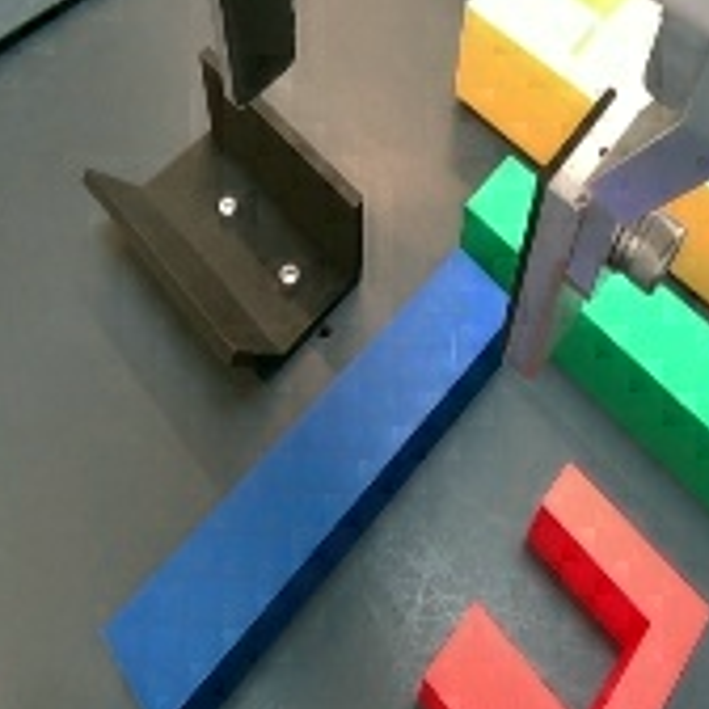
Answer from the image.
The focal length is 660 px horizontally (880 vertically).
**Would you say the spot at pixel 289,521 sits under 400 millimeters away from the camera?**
yes

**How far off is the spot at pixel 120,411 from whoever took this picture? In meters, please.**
0.32 meters

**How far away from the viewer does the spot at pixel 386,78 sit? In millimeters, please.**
419 millimeters

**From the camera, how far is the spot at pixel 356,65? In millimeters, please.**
422 millimeters

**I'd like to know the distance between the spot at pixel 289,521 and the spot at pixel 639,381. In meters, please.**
0.16 meters

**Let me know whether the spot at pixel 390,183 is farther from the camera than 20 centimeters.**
yes

